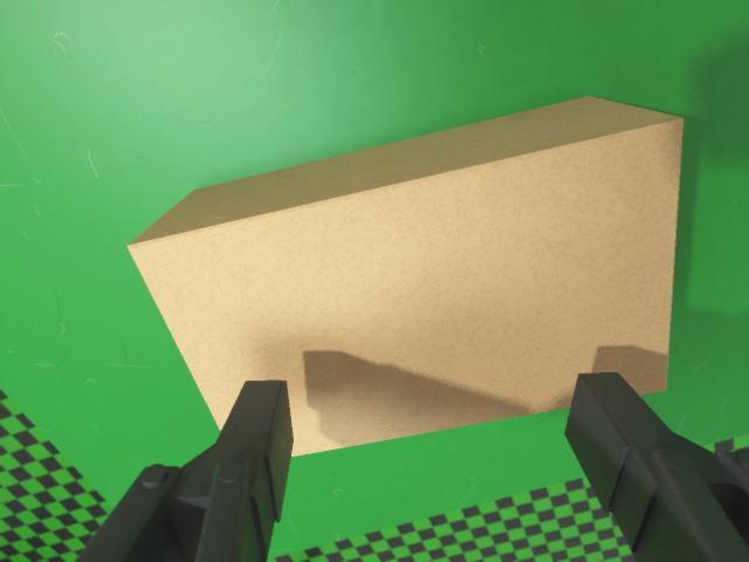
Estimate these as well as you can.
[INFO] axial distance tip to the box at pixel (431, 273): 0.020 m
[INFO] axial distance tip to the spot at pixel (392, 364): 0.020 m
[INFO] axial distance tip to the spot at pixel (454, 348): 0.020 m
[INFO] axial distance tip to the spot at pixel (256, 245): 0.021 m
